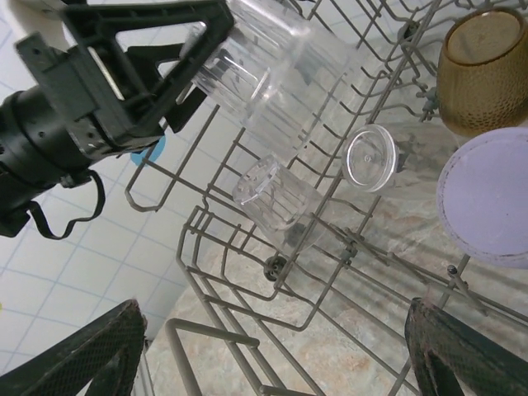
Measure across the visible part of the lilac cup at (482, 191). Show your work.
Actual size ~ 5.7 cm
Edges: (482, 134), (482, 261)
Size in pixels = 261 - 134 = 127 px
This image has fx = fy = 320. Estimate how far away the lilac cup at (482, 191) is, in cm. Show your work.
Depth = focal length * actual size / size in pixels = 320 * 5.7 / 127 = 14.4 cm
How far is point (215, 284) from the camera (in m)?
0.566
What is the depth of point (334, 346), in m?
0.338
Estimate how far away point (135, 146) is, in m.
0.185
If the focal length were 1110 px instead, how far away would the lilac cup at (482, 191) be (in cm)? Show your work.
Depth = focal length * actual size / size in pixels = 1110 * 5.7 / 127 = 49.8 cm
